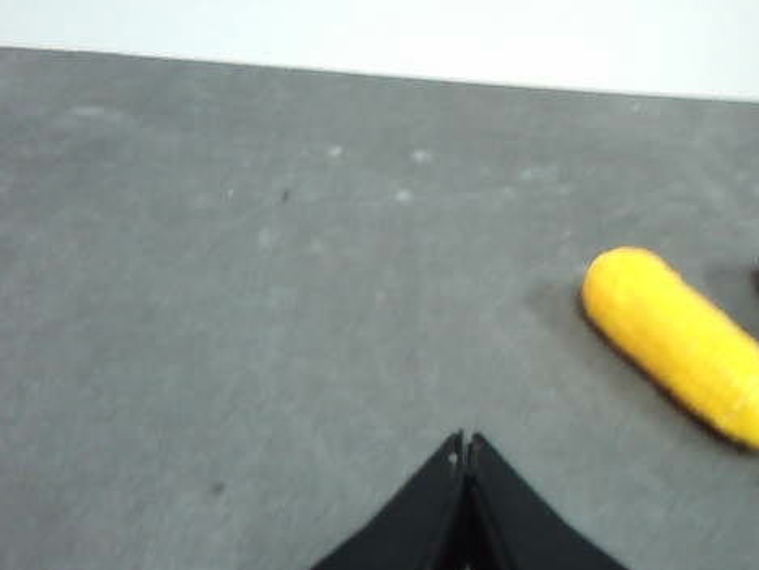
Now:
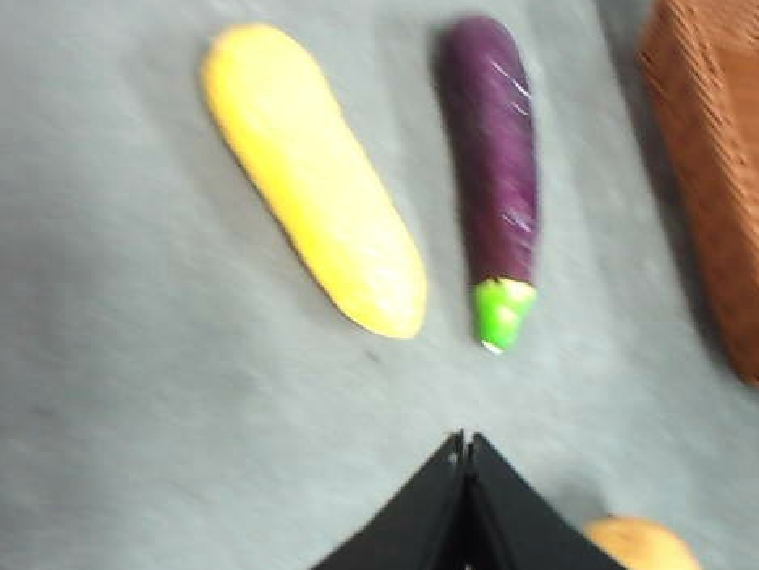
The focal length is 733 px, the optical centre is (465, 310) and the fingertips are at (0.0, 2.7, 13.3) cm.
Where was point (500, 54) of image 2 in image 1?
out of view
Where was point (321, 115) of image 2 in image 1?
[673, 287]
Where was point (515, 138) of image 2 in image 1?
out of view
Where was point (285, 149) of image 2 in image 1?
[649, 309]
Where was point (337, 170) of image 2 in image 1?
[693, 317]
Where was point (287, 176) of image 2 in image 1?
[652, 327]
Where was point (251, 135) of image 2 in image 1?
[619, 307]
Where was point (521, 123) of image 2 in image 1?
out of view
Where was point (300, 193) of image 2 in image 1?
[665, 336]
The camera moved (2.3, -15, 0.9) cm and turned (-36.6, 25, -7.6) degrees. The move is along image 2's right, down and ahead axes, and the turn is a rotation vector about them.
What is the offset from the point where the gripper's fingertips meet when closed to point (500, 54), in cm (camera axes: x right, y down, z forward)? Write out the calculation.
Same point in image 1: out of view, so can't triangulate
Depth by eye: about 34.7 cm
Right of the camera = (x - centre x) * depth / focal length = (500 - 465) * 34.7 / 733 = 1.7 cm
Down from the camera = (y - centre y) * depth / focal length = (54 - 310) * 34.7 / 733 = -12.1 cm
From the fingertips = (right, down, depth) - fingertips = (1.7, -12.1, 34.7) - (0.0, 2.7, 13.3) = (1.7, -14.8, 21.4) cm
Would closing now pinch that exact spot? no
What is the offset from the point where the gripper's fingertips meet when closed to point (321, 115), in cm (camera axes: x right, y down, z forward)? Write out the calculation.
Same point in image 1: (673, 287)
Lens distortion: small
Corrected for the turn = (673, 287) rotated by (36.6, -25, 7.6) degrees = (386, -253)
Disparity in y = -253 - 115 = -368 px
Pixels from centre = -253 - 310 = -563 px
Depth = (focal length * move down - pixels from centre * move ahead) / disparity = (733 * (-15) - (-563) * 0.9) / (-368) = (-10995 - (-506.7)) / (-368) = -10488.3 / (-368) = 28.5 cm
Right of the camera = (x - centre x) * depth / focal length = (321 - 465) * 28.5 / 733 = -5.6 cm
Down from the camera = (y - centre y) * depth / focal length = (115 - 310) * 28.5 / 733 = -7.6 cm
From the fingertips = (right, down, depth) - fingertips = (-5.6, -7.6, 28.5) - (0.0, 2.7, 13.3) = (-5.6, -10.3, 15.2) cm
Would closing now pinch that exact spot? no
